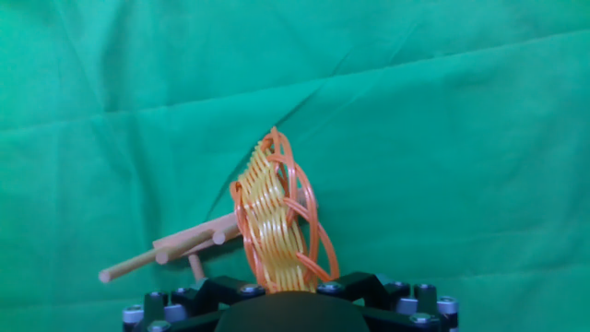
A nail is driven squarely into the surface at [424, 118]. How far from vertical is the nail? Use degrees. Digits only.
0

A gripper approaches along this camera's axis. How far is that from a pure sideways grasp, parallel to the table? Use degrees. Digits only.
79

